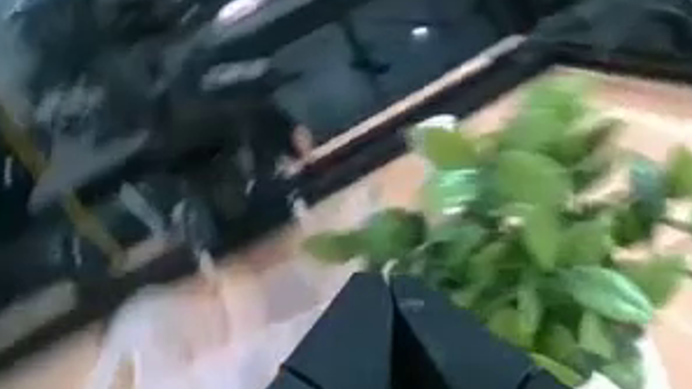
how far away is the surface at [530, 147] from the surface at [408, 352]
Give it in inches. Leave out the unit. 7.0
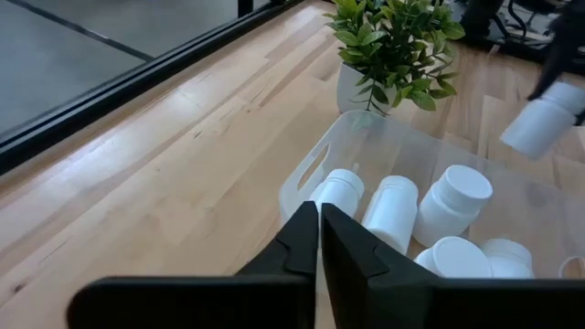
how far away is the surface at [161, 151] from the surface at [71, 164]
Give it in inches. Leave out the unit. 3.3
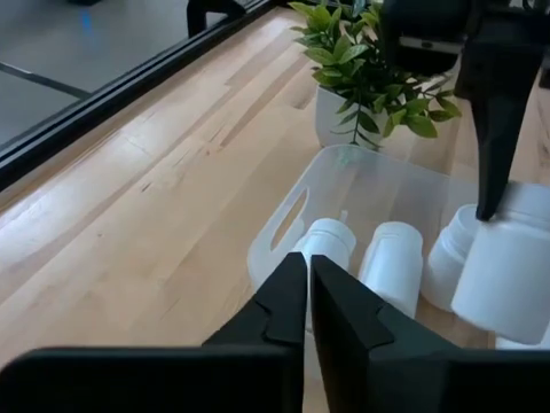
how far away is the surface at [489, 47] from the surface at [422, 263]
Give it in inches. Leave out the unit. 5.7
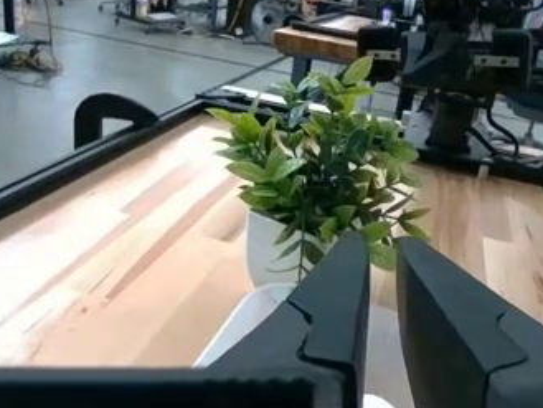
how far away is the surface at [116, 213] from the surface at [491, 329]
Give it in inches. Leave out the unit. 18.5
